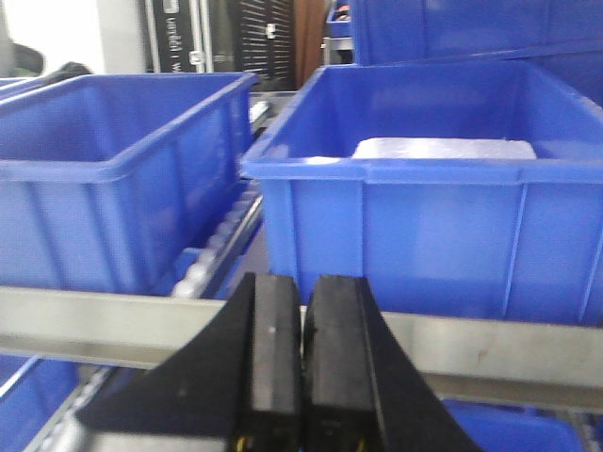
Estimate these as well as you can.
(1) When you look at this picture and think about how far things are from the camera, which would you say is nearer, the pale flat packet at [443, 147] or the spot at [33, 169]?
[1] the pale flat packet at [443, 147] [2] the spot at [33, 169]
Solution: [2]
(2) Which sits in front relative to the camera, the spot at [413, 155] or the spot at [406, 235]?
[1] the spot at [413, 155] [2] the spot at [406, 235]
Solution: [2]
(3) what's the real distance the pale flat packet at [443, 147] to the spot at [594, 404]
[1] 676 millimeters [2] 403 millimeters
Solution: [2]
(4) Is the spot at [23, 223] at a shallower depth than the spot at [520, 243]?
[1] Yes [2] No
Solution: [2]
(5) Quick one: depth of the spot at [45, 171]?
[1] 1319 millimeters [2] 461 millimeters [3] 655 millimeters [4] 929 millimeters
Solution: [2]
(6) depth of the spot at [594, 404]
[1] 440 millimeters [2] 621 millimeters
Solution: [1]
